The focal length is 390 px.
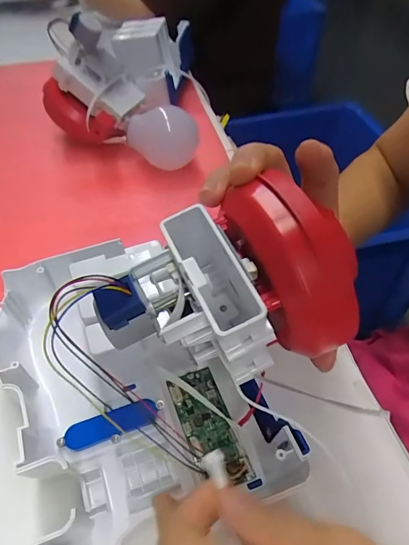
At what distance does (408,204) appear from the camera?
376mm

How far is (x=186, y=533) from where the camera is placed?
0.135 m

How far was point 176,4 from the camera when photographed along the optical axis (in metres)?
0.754

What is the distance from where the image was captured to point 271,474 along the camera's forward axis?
21.8 centimetres

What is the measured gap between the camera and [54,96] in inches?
16.35

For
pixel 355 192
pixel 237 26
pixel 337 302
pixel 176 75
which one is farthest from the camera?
pixel 237 26

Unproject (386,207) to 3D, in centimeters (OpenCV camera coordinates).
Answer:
(17.2, -6.1, 37.7)

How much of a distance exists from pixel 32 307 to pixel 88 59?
27.5 cm

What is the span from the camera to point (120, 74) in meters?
0.423

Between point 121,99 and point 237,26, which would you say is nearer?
point 121,99

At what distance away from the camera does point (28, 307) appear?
0.267 meters

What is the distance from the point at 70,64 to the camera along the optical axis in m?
0.402

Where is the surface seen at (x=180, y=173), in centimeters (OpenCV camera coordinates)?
(-2.5, -10.1, 40.0)

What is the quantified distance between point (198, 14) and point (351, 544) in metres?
0.914

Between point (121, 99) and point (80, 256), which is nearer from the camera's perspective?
point (80, 256)

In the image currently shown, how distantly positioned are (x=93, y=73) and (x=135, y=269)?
0.334 meters

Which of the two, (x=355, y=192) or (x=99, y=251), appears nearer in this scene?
(x=99, y=251)

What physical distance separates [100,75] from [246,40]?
29.15 inches

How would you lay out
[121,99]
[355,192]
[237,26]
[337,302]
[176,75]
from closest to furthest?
[337,302] < [355,192] < [121,99] < [176,75] < [237,26]

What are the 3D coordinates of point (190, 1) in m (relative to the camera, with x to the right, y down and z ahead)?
(-0.028, -0.515, 0.762)

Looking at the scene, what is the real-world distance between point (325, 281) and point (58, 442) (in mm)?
168

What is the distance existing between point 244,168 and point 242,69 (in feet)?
3.536

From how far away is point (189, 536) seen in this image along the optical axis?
0.440ft
